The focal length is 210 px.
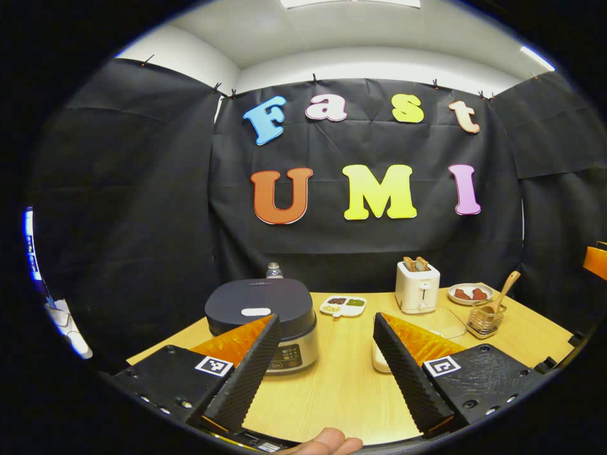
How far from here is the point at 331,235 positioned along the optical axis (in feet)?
2.875

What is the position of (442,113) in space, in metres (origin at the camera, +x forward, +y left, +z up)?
(0.720, -0.704, 0.713)

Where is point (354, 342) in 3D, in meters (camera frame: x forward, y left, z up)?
(0.426, -0.118, -0.336)

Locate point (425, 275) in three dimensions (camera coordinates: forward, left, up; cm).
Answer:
(51.2, -36.2, -16.6)

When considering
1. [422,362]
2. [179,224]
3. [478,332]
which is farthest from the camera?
[179,224]

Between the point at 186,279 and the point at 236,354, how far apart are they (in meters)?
0.955

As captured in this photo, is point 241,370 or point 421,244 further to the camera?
point 421,244

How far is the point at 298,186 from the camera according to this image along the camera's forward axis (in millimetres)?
910

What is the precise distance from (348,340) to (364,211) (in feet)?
1.977

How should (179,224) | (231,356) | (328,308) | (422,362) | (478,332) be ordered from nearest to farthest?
(422,362), (231,356), (478,332), (328,308), (179,224)

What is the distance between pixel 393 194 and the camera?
0.816 metres

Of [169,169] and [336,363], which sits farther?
[169,169]

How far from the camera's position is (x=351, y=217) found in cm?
85.9

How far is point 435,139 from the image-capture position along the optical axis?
746mm

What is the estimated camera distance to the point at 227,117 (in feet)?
3.235

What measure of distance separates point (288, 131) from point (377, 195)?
579mm

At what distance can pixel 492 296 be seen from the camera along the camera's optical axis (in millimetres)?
415

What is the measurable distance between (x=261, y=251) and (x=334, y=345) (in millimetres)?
619

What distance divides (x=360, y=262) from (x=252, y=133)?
3.079ft

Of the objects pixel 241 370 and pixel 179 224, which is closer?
pixel 241 370

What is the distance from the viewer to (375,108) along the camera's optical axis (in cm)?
81.8

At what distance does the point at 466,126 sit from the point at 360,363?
1233 mm

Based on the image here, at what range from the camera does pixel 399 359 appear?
0.078 m
